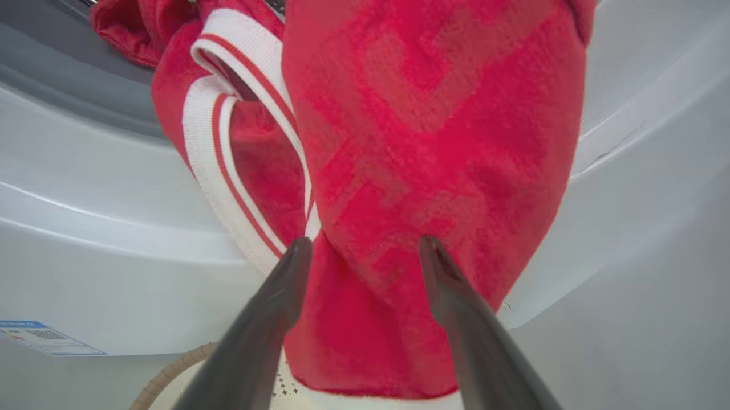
Q1. What's the z-distance of the spot at pixel 116,152 from the camera, in inches?
A1. 5.5 inches

Q2. Camera distance of the spot at pixel 644,41, in inches?
A2. 4.7 inches

Q3. need distance the spot at pixel 644,41 to the spot at pixel 576,198
(in inches)
A3. 3.7 inches

Q4. The spot at pixel 114,47 to the spot at pixel 76,94, how far, in inches?
A4. 1.9 inches

